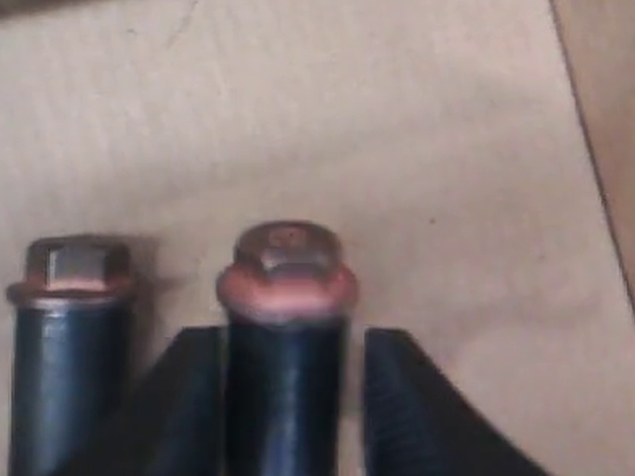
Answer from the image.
(1) what is distance of the spot at (387,412) to the camera
A) 0.05 m
B) 0.10 m
Solution: B) 0.10 m
(2) What's the depth of the spot at (448,204) in this frame?
A) 0.16 m
B) 0.09 m
Solution: A) 0.16 m
(3) dist the spot at (387,412) to the spot at (410,307)? Roughly is fine.
Solution: 0.06 m.
(4) distance camera the spot at (326,41)
A) 0.21 m
B) 0.15 m
Solution: B) 0.15 m
(5) Give me the depth of the spot at (269,62).
A) 0.15 m
B) 0.32 m
Solution: A) 0.15 m
(6) distance from camera to the spot at (492,447)?
A) 0.09 m
B) 0.05 m
Solution: A) 0.09 m
(7) Does the spot at (410,307) sit beyond the 0.1 m mark from the camera?
A) No
B) Yes
Solution: B) Yes
(8) 0.08 m: is the spot at (128,163) farther than that from the camera?
A) No
B) Yes
Solution: B) Yes
